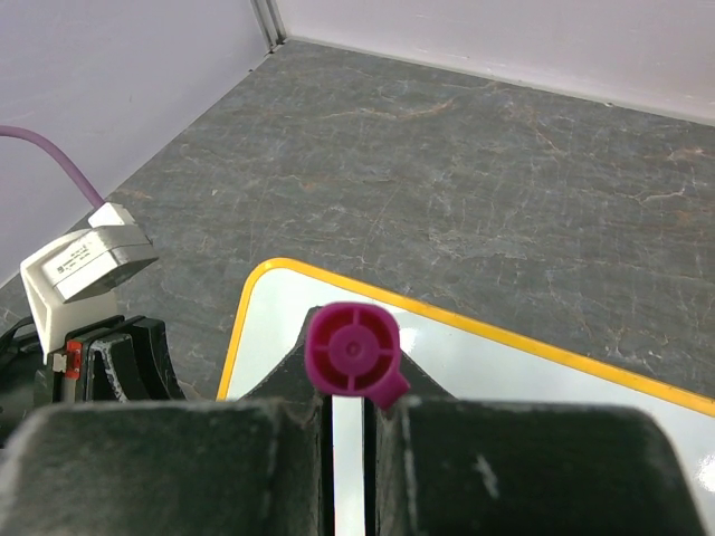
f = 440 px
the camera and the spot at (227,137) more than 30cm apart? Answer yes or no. yes
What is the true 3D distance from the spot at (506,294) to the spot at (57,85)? ~60.7cm
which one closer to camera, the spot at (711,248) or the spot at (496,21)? the spot at (711,248)
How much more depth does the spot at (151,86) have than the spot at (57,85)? ~10.0cm
